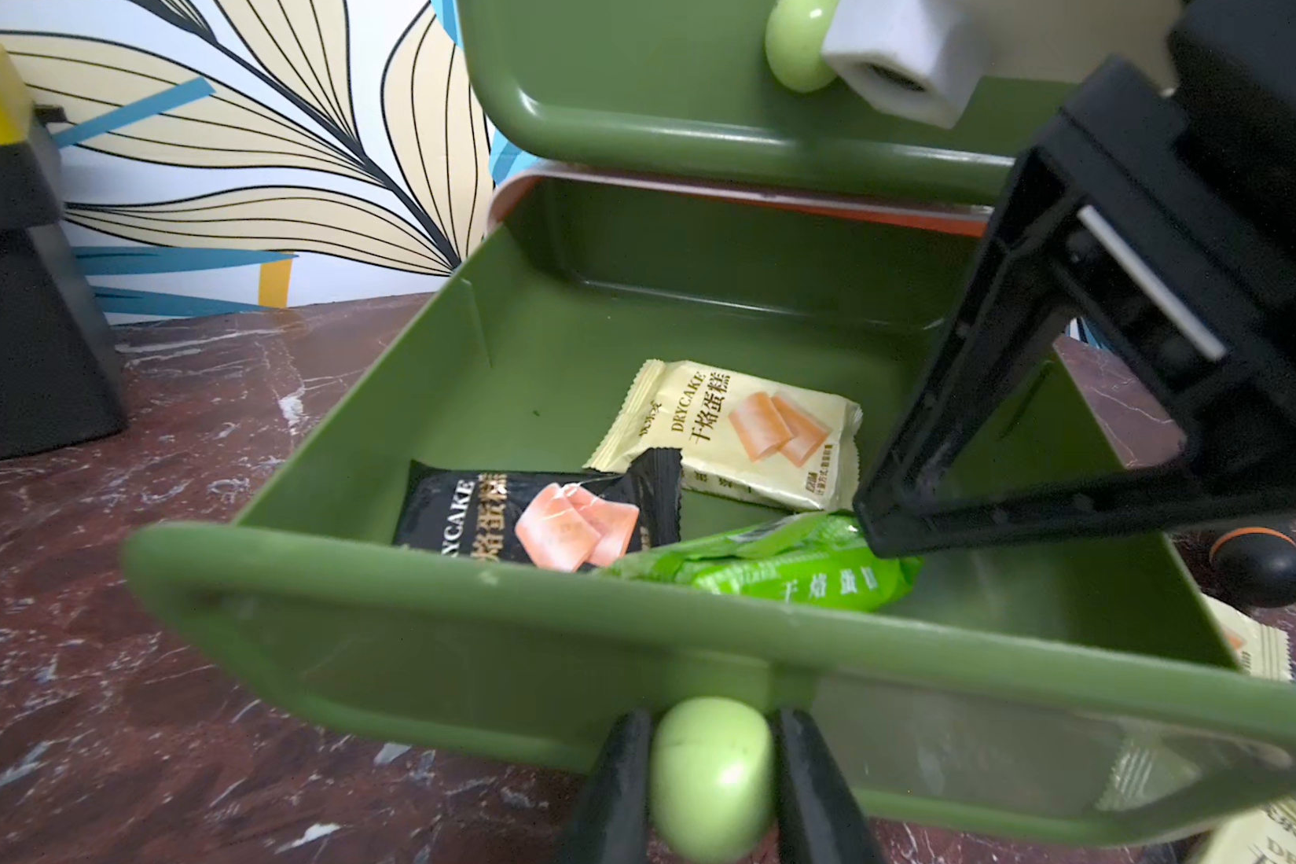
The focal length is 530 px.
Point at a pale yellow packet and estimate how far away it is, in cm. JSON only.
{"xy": [761, 435], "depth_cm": 17.6}
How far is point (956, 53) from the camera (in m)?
0.118
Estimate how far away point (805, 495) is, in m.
0.163
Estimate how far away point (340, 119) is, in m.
0.403
